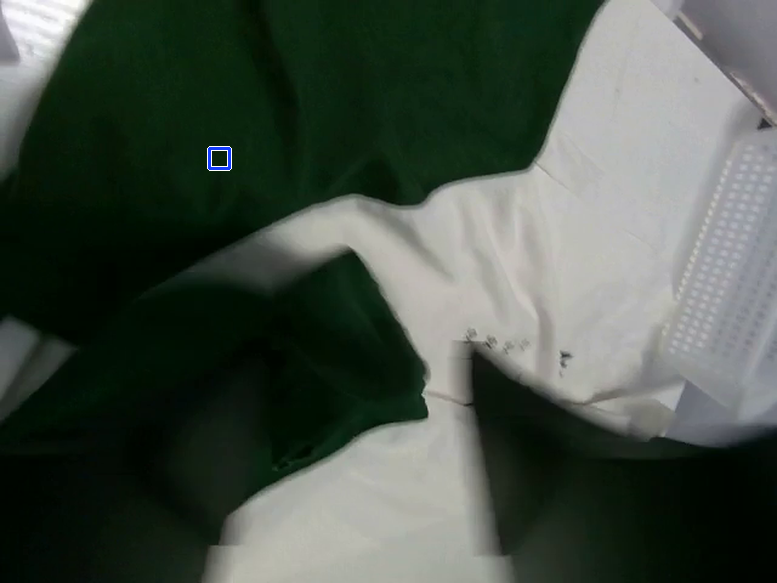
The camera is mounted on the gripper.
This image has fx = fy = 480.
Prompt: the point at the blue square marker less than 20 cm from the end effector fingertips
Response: yes

